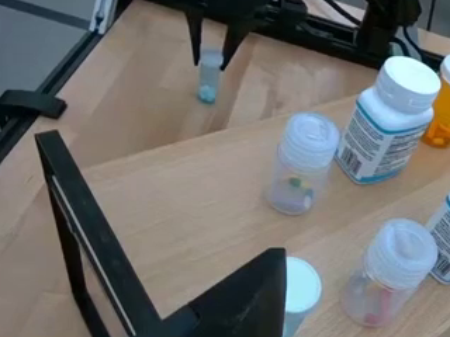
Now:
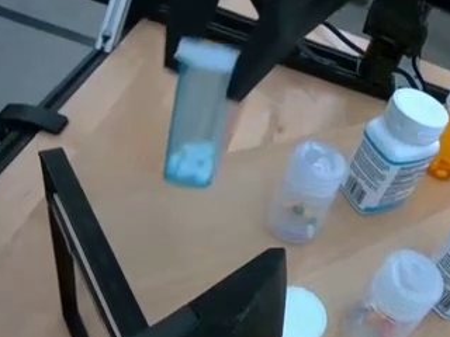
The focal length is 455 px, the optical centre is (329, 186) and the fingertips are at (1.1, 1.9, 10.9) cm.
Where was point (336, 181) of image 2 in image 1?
[331, 152]
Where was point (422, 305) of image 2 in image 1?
[419, 271]
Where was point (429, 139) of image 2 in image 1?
[422, 107]
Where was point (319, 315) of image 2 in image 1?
[314, 283]
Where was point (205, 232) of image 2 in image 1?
[204, 208]
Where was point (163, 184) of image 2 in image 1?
[161, 162]
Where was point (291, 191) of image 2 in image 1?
[287, 164]
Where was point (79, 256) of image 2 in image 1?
[81, 237]
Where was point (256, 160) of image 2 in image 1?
[253, 135]
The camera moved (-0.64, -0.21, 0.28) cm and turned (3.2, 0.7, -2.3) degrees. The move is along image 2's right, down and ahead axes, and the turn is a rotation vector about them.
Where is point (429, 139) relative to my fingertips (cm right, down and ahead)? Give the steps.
Same point in image 1: (422, 107)
Lens distortion: small
Corrected for the turn = (422, 107) rotated by (-3.2, -0.7, 2.3) degrees = (418, 137)
Shift in x = 418 − 429 = -11 px
Pixels from centre = 418 − 329 = 89 px
Depth = (focal length × move right − pixels from centre × move ahead) / shift = (455 × (-0.64) − 89 × 0.28) / (-11) = (-291.2 − 24.92) / (-11) = -316.12 / (-11) = 28.7 cm
Right of the camera = (x − centre x) × depth / focal length = (429 − 329) × 28.7 / 455 = 6.3 cm
Down from the camera = (y − centre y) × depth / focal length = (139 − 186) × 28.7 / 455 = -3.0 cm
From the fingertips = (right, down, depth) − fingertips = (6.3, -3.0, 28.7) − (1.1, 1.9, 10.9) = (5.2, -4.9, 17.8) cm
Between the fingers? no
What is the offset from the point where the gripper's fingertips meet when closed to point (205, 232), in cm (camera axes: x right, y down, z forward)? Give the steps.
Same point in image 1: (204, 208)
Lens distortion: small
Corrected for the turn = (204, 208) rotated by (-3.2, -0.7, 2.3) degrees = (196, 228)
Shift in x = 196 − 205 = -9 px, too small to triangulate
Depth by eye ≈ 26.5 cm
Right of the camera = (x − centre x) × depth / focal length = (205 − 329) × 26.5 / 455 = -7.2 cm
Down from the camera = (y − centre y) × depth / focal length = (232 − 186) × 26.5 / 455 = 2.7 cm
From the fingertips = (right, down, depth) − fingertips = (-7.2, 2.7, 26.5) − (1.1, 1.9, 10.9) = (-8.3, 0.8, 15.6) cm
Between the fingers? no
